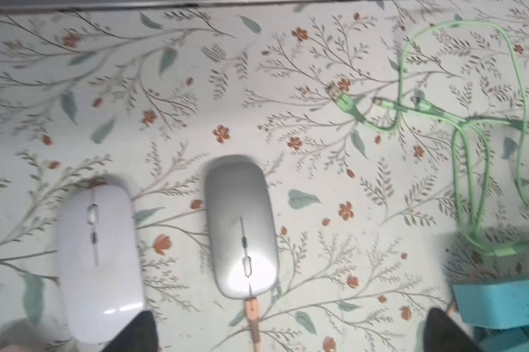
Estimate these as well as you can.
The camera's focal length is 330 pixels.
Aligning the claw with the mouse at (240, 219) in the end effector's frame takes 4.0 cm to the left and 9.7 cm down.
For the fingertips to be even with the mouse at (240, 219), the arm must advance 15.9 cm.
